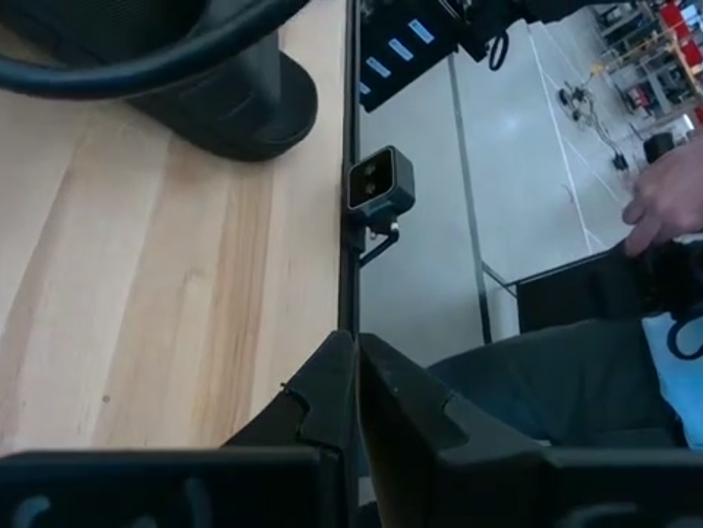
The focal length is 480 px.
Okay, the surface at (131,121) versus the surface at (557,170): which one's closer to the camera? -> the surface at (131,121)
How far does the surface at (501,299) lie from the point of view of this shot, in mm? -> 2614 mm
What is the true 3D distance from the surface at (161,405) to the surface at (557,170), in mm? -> 4247 mm
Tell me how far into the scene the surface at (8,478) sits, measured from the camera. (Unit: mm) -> 32 mm
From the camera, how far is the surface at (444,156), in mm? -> 2642 mm
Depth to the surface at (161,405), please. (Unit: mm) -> 221 mm
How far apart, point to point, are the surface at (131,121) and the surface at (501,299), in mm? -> 2545 mm
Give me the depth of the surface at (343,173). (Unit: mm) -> 393 mm
